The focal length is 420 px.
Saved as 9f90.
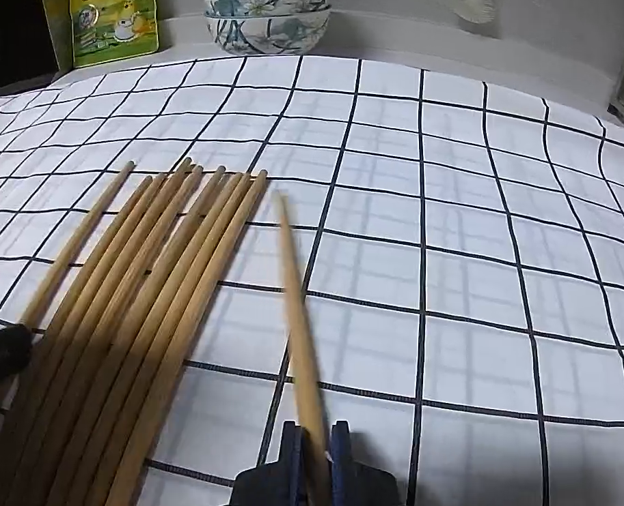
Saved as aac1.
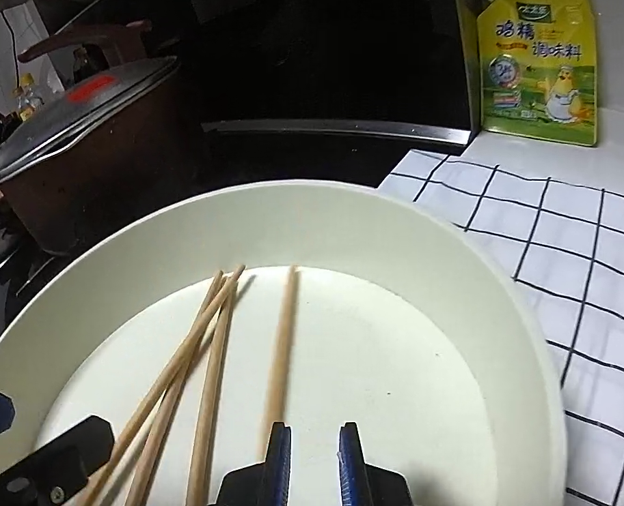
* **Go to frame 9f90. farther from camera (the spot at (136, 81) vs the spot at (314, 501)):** The spot at (136, 81)
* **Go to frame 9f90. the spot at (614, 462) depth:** 10.9 centimetres
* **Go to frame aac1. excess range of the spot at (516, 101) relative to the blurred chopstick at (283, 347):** 16.6 centimetres
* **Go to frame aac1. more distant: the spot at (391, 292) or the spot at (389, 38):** The spot at (389, 38)
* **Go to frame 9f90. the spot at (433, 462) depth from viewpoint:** 11.5 centimetres
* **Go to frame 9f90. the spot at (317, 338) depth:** 14.9 centimetres
